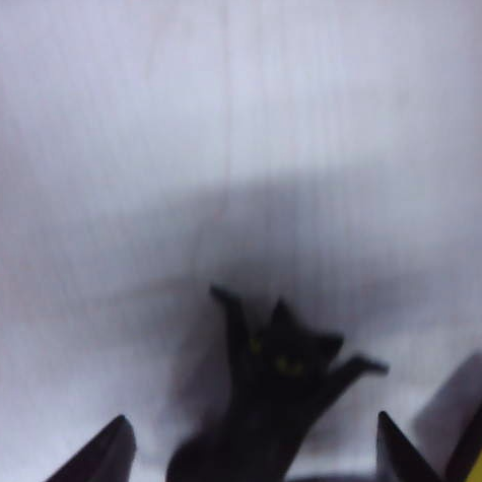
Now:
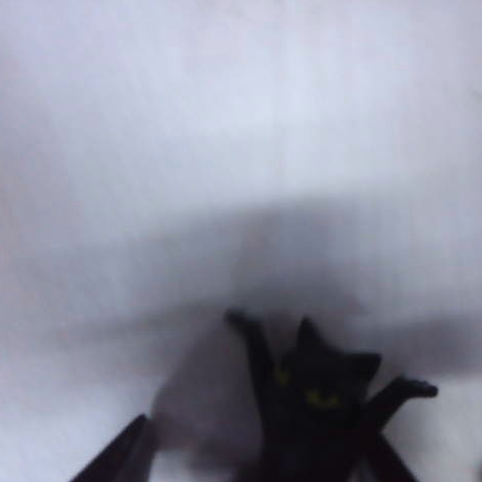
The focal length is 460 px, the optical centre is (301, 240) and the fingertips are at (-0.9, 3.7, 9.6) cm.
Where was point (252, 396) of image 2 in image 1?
[227, 364]
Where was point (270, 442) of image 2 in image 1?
[238, 404]
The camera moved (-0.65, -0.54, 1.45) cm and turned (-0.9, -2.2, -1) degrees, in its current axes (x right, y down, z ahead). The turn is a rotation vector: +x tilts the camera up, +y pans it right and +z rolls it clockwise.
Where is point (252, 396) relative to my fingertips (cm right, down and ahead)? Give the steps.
In image 1: (227, 364)
Lens distortion: small
Without the rotation = (227, 364) rotated by (0.9, 2.2, 1) degrees = (243, 354)
Parallax in y = 354 − 396 = -42 px
Pixels from centre = 354 − 240 = 114 px
Depth = (focal length × move down − pixels from centre × move ahead) ÷ parallax = (460 × (-0.54) − 114 × 1.45) ÷ (-42) = (-248.4 − 165.3) ÷ (-42) = -413.7 ÷ (-42) = 9.8 cm
Right of the camera = (x − centre x) × depth ÷ focal length = (252 − 301) × 9.8 ÷ 460 = -1.0 cm
Down from the camera = (y − centre y) × depth ÷ focal length = (396 − 240) × 9.8 ÷ 460 = 3.3 cm
Offset = (right, down, depth) − fingertips = (-1.0, 3.3, 9.8) − (-0.9, 3.7, 9.6) = (-0.1, -0.4, 0.2) cm
Would closing now pinch that exact spot? yes
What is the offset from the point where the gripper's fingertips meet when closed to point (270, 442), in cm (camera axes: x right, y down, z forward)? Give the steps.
In image 1: (238, 404)
Lens distortion: small
Without the rotation = (238, 404) rotated by (0.9, 2.2, 1) degrees = (253, 394)
Parallax in y = 394 − 442 = -48 px
Pixels from centre = 394 − 240 = 154 px
Depth = (focal length × move down − pixels from centre × move ahead) ÷ parallax = (460 × (-0.54) − 154 × 1.45) ÷ (-48) = (-248.4 − 223.3) ÷ (-48) = -471.7 ÷ (-48) = 9.8 cm
Right of the camera = (x − centre x) × depth ÷ focal length = (270 − 301) × 9.8 ÷ 460 = -0.7 cm
Down from the camera = (y − centre y) × depth ÷ focal length = (442 − 240) × 9.8 ÷ 460 = 4.3 cm
Offset = (right, down, depth) − fingertips = (-0.7, 4.3, 9.8) − (-0.9, 3.7, 9.6) = (0.2, 0.6, 0.2) cm
Would closing now pinch that exact spot? yes
